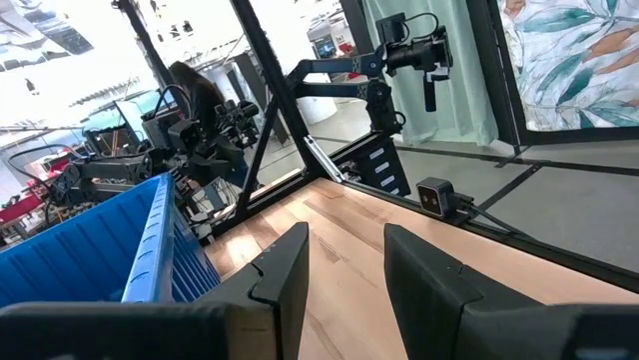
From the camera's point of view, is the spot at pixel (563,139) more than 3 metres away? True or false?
False.
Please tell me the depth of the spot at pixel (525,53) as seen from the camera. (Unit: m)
1.91 metres.
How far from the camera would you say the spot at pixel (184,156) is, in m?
0.70 metres.
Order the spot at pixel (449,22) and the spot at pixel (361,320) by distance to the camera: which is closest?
The spot at pixel (361,320).
